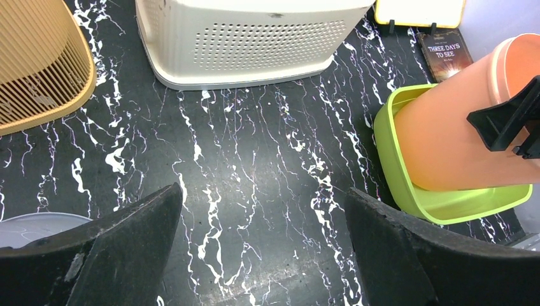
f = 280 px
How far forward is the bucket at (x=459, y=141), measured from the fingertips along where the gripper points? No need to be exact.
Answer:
Estimated 0.22 m.
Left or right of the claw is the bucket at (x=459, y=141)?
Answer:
My answer: right.
